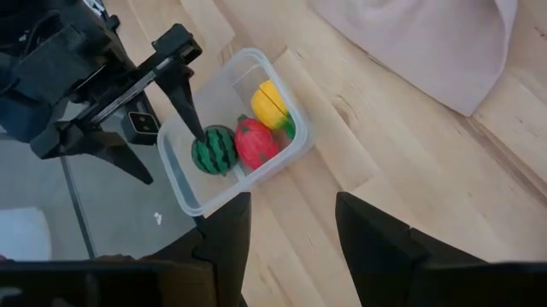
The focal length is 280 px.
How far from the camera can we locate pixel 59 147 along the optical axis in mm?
256

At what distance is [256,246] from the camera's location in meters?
0.362

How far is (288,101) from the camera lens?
25.9 centimetres

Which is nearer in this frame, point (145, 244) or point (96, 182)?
point (145, 244)

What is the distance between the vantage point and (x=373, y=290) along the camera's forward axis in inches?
3.05

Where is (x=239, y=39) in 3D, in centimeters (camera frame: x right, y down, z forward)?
(-4.5, -16.5, 39.2)

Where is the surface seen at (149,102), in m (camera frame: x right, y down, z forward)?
(-0.211, -0.092, 0.480)

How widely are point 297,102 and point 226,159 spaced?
11.1 cm

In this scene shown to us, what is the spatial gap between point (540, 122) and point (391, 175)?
0.127m

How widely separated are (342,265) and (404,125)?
0.165 meters

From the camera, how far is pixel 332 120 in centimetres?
32.1

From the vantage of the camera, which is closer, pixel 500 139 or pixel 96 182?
pixel 500 139

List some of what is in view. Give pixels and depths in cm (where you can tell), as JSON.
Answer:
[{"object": "clear tupperware", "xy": [282, 85]}, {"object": "striped green watermelon", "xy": [214, 151], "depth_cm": 33.5}]

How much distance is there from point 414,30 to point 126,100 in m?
0.297

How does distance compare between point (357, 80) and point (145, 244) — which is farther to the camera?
point (145, 244)

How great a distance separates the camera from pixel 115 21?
533 millimetres

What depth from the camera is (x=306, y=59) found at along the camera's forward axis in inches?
13.39

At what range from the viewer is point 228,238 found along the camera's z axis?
0.070 m
